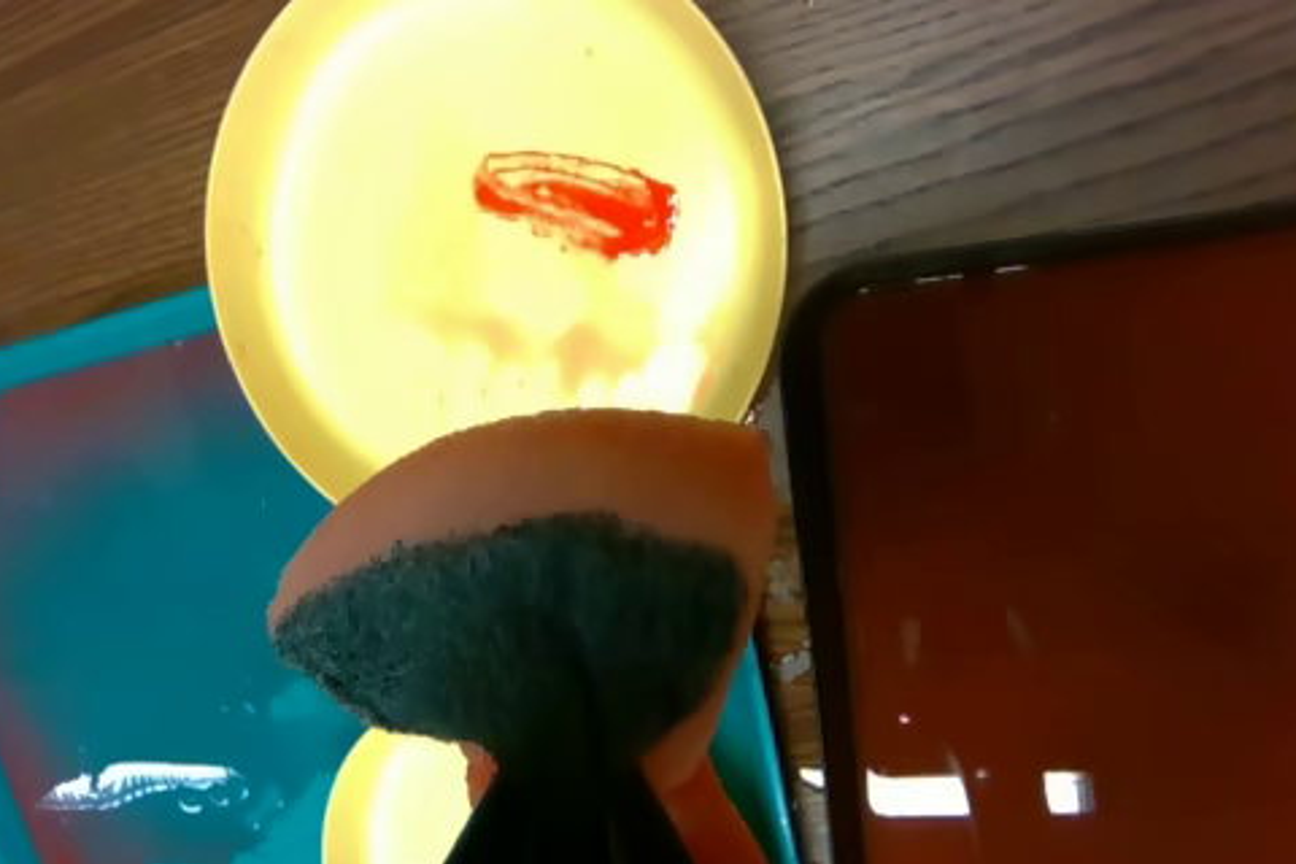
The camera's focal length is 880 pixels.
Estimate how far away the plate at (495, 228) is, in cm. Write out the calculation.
True size ≈ 18.4 cm
Opposite edges: (208, 271), (774, 157)
Size in pixels = sqrt((774 - 208)^2 + (271 - 157)^2) = 577 px
Distance from the camera = focal length * true size / size in pixels = 880 * 18.4 / 577 = 28.1 cm
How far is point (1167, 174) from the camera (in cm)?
22.7
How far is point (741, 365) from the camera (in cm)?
25.6
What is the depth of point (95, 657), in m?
0.403
